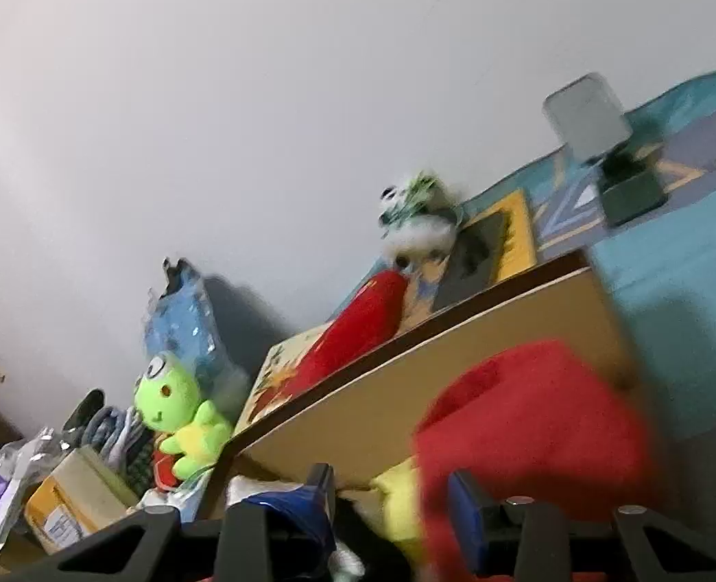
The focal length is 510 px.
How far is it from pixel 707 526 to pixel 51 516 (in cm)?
85.9

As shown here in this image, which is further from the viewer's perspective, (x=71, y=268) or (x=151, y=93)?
(x=71, y=268)

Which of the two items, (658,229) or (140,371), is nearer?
(658,229)

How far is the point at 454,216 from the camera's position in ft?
2.073

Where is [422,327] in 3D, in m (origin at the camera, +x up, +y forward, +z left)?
(-0.022, 0.316, -0.040)

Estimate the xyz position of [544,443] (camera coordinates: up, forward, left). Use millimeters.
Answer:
(-50, 159, -63)

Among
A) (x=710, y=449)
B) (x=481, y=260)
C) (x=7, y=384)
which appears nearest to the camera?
(x=710, y=449)

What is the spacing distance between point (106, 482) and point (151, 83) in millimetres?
609

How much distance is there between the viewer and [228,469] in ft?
1.226

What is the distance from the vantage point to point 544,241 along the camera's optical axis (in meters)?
0.505

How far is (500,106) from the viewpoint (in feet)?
1.828

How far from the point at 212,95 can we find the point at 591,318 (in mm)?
576

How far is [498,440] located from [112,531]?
131mm

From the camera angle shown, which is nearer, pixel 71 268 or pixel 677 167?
pixel 677 167

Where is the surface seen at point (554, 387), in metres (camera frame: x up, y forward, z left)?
(-0.034, 0.172, -0.071)

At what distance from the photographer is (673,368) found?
0.271m

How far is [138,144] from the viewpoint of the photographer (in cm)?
71.8

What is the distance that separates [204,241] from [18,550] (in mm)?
715

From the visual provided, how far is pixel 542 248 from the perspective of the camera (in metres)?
0.498

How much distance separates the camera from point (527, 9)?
477 millimetres

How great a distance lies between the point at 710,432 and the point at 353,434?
0.241 meters

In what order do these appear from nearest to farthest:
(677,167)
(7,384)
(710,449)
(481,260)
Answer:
(710,449) < (677,167) < (481,260) < (7,384)

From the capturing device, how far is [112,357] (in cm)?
107.3
